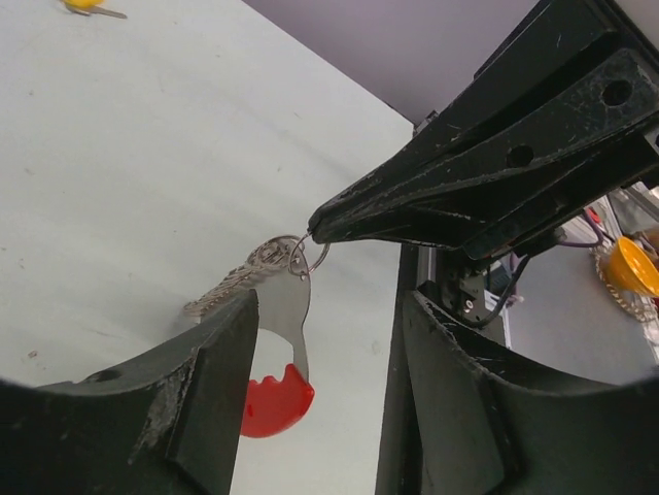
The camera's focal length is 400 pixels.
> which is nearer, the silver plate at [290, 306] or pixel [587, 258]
Closer: the silver plate at [290, 306]
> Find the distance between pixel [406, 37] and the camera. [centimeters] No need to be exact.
Roughly 63cm.
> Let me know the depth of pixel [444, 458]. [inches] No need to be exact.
The depth is 4in.
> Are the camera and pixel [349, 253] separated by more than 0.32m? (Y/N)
Y
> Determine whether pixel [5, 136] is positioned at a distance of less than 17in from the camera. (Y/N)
Y
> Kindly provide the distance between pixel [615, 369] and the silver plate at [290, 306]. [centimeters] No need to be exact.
The distance is about 61cm.
